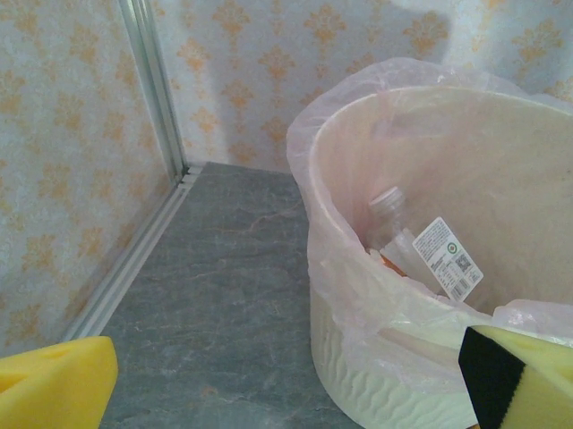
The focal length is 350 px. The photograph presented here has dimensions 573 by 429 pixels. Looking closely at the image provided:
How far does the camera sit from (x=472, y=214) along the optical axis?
40.3 cm

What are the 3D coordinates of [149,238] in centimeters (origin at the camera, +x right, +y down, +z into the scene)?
(-22.8, 3.9, 60.1)

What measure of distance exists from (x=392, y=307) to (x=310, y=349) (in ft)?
0.981

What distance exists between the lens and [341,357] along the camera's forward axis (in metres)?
0.320

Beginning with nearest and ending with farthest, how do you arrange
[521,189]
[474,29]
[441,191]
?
[521,189] → [441,191] → [474,29]

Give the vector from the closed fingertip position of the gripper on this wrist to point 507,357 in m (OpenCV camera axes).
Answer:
(0.047, -0.004, -0.020)

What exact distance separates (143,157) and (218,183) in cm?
14.6

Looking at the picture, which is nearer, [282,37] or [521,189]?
[521,189]

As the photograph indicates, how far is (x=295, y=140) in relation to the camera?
28.1 centimetres

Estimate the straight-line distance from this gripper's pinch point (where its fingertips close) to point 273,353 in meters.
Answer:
0.392

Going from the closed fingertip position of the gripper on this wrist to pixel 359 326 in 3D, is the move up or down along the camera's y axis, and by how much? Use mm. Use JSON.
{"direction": "down", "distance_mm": 32}

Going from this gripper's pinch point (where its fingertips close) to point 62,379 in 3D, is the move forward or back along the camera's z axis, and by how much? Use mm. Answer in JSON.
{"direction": "back", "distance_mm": 19}

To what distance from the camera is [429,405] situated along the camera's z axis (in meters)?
0.279

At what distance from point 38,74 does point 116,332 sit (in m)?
0.338

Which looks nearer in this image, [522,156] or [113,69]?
[522,156]

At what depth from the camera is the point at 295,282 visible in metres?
0.534

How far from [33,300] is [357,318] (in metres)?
0.452

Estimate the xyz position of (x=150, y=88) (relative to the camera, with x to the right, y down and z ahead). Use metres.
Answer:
(-0.230, -0.223, 0.613)

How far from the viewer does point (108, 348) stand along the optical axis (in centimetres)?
9.3

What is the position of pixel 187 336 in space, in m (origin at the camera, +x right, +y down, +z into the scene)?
(-0.128, 0.164, 0.474)

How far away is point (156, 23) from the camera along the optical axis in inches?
22.28

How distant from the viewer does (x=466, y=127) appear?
1.162ft

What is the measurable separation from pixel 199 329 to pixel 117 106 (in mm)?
370

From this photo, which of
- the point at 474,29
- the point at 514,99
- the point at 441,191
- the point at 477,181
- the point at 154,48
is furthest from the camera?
the point at 154,48

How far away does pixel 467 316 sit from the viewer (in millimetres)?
170

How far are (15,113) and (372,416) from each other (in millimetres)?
508

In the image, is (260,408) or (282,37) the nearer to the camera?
(260,408)
